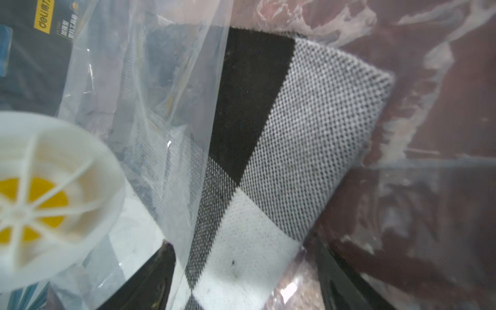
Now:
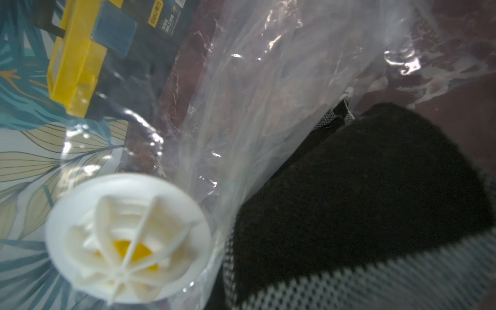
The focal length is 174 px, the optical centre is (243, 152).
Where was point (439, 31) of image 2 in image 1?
out of view
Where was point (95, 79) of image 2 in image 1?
out of view
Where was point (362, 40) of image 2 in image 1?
out of view
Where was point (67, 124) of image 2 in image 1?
out of view
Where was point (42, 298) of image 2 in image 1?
out of view
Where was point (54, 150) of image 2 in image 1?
out of view
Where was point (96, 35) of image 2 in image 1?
out of view
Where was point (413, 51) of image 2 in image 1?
out of view
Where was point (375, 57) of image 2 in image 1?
out of view
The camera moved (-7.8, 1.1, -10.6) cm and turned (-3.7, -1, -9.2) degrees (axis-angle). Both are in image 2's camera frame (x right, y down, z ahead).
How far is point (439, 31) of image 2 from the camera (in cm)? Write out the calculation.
Same point in image 1: out of view, so can't triangulate
Estimated depth ≈ 17.4 cm
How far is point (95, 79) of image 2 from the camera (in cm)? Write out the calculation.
Same point in image 1: out of view, so can't triangulate
Estimated depth ≈ 33.6 cm
